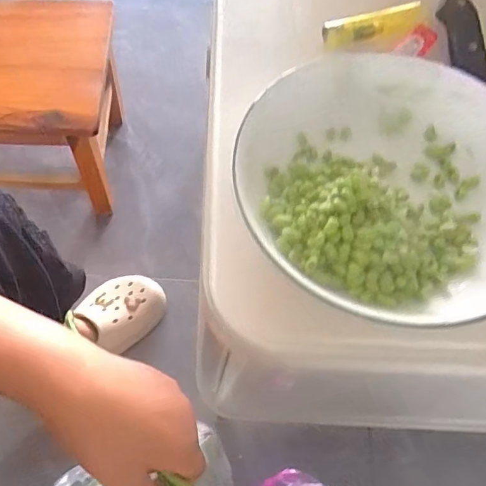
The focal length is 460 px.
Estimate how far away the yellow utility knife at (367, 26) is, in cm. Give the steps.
Opposite edges: (322, 39), (424, 16)
Physical size across the line of sight ≈ 7.9 cm
Apparent size = √((424 - 322)² + (39 - 16)²) = 105 px
Depth = focal length × physical size / apparent size = 460 × 7.9 / 105 = 34.6 cm
